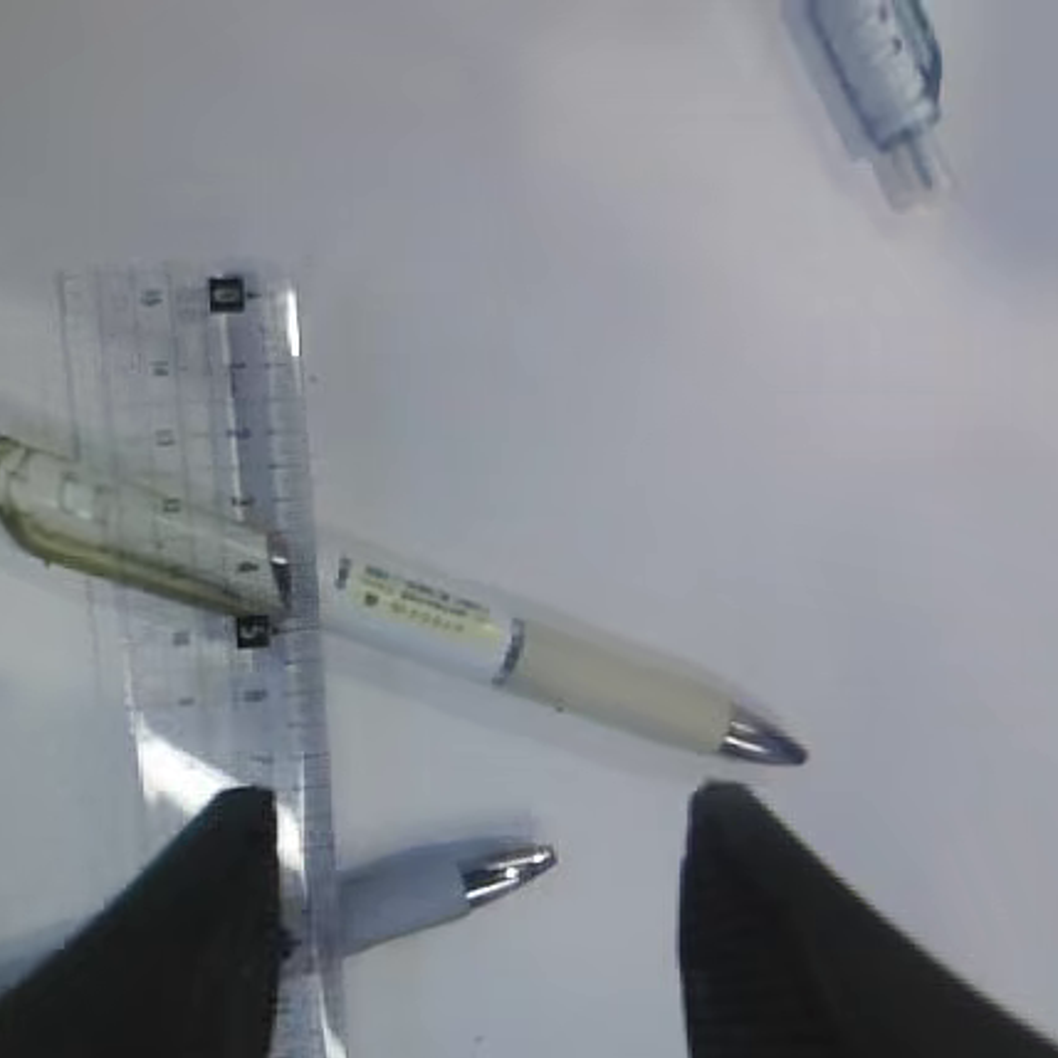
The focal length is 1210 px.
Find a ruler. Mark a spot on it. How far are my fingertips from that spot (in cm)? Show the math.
Where the fingertips would meet: pixel (484, 873), depth: about 12.0 cm
Ruler: pixel (181, 357), depth: about 18.8 cm
Ahead = object depth - fingertip depth = 18.8 - 12.0 = 6.8 cm
Right of the fingertips: about -4.5 cm
Down from the fingertips: about -6.2 cm
Straight-line distance = sqrt(ahead^2 + right^2 + down^2) = sqrt(6.8^2 + (-4.5)^2 + (-6.2)^2) = 10.2 cm
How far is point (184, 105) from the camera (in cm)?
18.3
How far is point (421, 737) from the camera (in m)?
0.202
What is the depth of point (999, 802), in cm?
21.9
